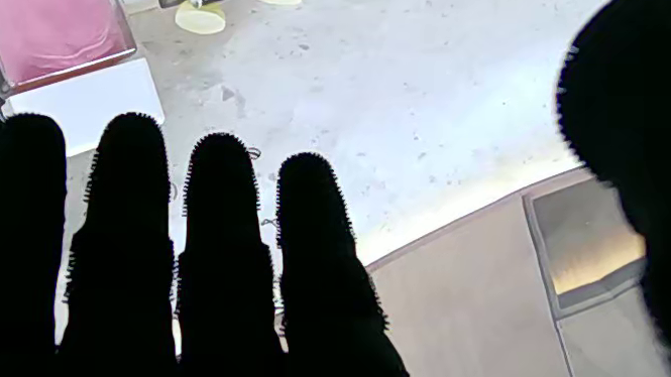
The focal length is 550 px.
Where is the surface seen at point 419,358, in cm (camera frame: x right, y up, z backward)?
(7.8, -16.5, -58.2)

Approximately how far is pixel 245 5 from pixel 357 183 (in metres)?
0.202

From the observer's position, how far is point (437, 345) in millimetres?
590

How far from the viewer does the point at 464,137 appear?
583 millimetres

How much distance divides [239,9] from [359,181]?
7.92 inches

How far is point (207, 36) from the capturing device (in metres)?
0.496

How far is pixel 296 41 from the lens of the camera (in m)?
0.524

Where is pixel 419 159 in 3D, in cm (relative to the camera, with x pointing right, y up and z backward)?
(7.9, 3.0, -56.4)

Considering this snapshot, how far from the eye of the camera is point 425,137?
567 millimetres

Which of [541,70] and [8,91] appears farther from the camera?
[541,70]

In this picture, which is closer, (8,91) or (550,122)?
(8,91)

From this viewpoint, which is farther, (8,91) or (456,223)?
(456,223)

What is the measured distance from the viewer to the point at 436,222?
0.572 meters

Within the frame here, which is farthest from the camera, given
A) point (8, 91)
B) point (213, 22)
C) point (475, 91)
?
point (475, 91)

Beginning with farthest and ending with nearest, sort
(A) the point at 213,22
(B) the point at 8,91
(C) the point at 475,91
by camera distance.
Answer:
(C) the point at 475,91
(A) the point at 213,22
(B) the point at 8,91

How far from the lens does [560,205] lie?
2.124 feet

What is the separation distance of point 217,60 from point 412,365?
1.153ft

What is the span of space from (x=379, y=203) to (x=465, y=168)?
10.0cm

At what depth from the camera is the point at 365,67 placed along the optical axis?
547 mm

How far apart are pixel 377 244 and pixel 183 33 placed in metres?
0.271

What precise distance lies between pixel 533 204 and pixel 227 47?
0.364 m

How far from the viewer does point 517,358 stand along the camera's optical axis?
2.087 ft

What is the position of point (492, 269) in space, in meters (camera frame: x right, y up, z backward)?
(0.157, -0.081, -0.616)
